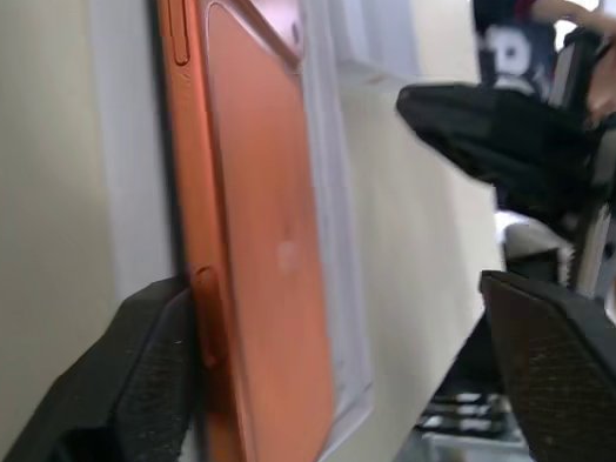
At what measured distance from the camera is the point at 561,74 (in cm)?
20.8

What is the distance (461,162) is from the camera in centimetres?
16.5

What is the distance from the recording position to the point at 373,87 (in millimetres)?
292

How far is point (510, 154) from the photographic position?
161 millimetres

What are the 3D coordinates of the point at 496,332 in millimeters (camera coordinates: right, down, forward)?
(39, 21, 96)

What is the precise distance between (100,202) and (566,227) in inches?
6.71

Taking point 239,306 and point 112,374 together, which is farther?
point 239,306

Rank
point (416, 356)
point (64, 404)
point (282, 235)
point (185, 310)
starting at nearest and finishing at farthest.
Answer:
point (64, 404)
point (185, 310)
point (282, 235)
point (416, 356)

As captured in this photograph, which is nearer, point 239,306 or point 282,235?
point 239,306

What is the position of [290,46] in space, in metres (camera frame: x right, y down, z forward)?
(-0.006, -0.062, 0.158)

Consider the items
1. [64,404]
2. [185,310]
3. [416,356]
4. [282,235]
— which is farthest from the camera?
[416,356]

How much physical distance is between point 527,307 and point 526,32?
101.5cm

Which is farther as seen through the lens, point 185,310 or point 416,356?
point 416,356

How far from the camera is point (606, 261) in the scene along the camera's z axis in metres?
0.166

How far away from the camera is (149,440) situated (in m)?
0.065

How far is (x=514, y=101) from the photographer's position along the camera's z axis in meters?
0.161

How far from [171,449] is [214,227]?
40 mm

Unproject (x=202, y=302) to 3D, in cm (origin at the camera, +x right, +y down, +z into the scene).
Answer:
(-2.0, 1.4, 8.7)

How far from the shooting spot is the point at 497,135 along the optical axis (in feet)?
0.522

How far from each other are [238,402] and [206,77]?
0.064m

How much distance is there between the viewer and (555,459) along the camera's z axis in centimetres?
7.1

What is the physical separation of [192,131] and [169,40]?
19mm
